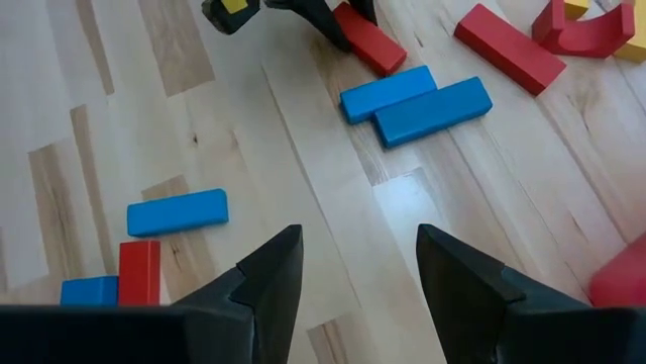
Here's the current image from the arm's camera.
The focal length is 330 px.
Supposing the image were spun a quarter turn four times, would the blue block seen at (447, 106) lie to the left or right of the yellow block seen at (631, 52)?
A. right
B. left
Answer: B.
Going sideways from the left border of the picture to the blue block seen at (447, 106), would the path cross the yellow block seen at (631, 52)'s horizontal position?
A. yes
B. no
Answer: B.
